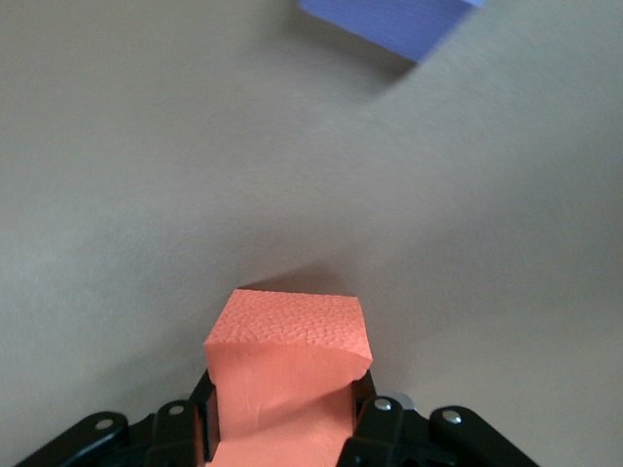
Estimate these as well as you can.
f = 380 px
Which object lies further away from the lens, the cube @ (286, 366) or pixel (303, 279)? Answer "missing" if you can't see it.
That would be pixel (303, 279).
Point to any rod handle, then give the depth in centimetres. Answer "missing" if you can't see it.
missing
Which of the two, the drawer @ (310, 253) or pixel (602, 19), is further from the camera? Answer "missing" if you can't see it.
missing
